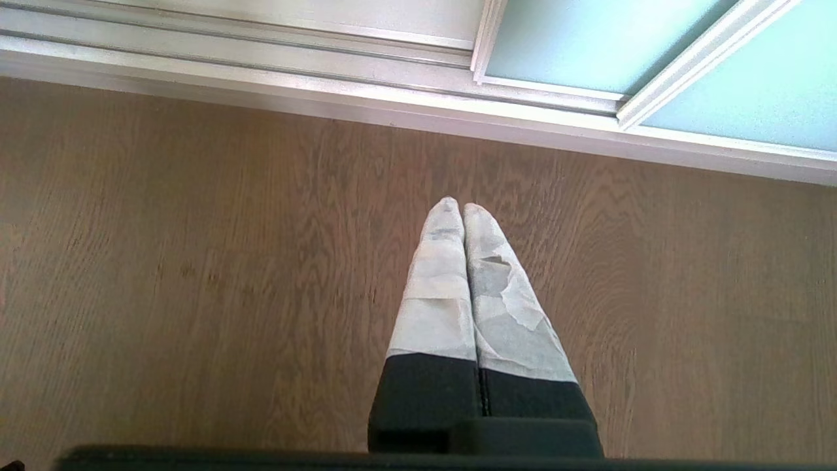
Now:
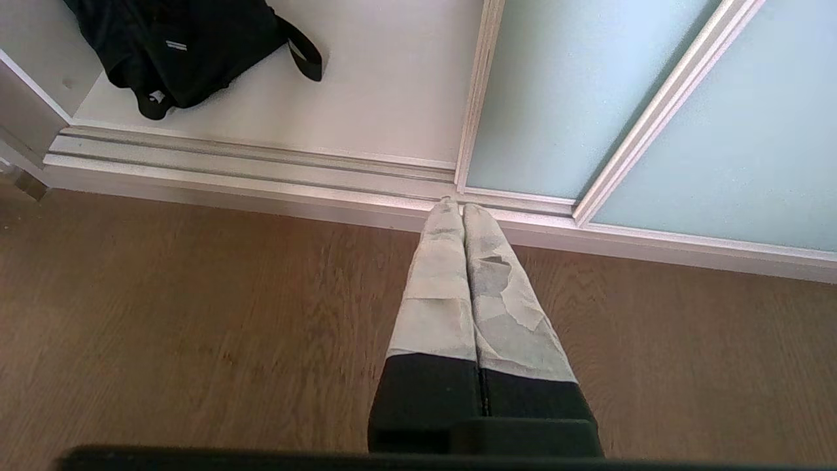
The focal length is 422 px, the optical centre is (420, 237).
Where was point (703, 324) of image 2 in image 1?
[749, 244]
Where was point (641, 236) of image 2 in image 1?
[699, 143]
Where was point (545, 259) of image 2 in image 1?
[574, 165]
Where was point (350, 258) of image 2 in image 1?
[343, 163]
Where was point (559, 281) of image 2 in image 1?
[589, 193]
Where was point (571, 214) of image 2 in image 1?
[615, 113]
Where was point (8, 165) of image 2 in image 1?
out of view
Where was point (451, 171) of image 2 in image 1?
[467, 53]
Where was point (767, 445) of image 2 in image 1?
[790, 371]
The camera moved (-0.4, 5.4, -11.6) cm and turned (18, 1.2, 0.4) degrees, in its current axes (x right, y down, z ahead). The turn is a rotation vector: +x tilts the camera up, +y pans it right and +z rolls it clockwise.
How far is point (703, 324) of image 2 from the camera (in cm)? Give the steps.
In image 1: (749, 244)
Lens distortion: small
With the camera's turn undone = (749, 244) rotated by (-18, -1.2, -0.4) degrees = (753, 378)
Parallax in y = 378 - 324 = 54 px
Pixels from centre = 378 - 237 = 141 px
Depth = (focal length * move down - pixels from centre * move ahead) / parallax = (422 * 5.4 - 141 * (-11.6)) / 54 = (2278.8 - (-1635.6)) / 54 = 3914.4 / 54 = 72.5 cm
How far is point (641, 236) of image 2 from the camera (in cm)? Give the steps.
In image 1: (699, 143)
Lens distortion: small
With the camera's turn undone = (699, 143) rotated by (-18, -1.2, -0.4) degrees = (681, 276)
Parallax in x = 681 - 641 = 40 px
Pixels from centre = 681 - 420 = 261 px
Depth = (focal length * move right - pixels from centre * move ahead) / parallax = (422 * (-0.4) - 261 * (-11.6)) / 40 = (-168.8 - (-3027.6)) / 40 = 2858.8 / 40 = 71.5 cm
